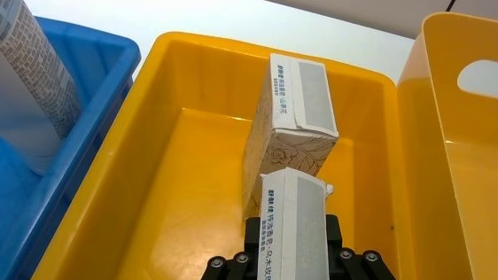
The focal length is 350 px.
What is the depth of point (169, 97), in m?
0.269
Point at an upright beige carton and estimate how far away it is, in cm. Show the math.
Position in the image: (291, 226)
Opposite edges: (259, 236), (326, 236)
Apparent size = 326 − 259 = 67 px
True size ≈ 2.9 cm
Depth = focal length × true size / apparent size = 350 × 2.9 / 67 = 15.1 cm
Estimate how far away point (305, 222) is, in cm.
15.3
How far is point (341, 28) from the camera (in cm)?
41.5
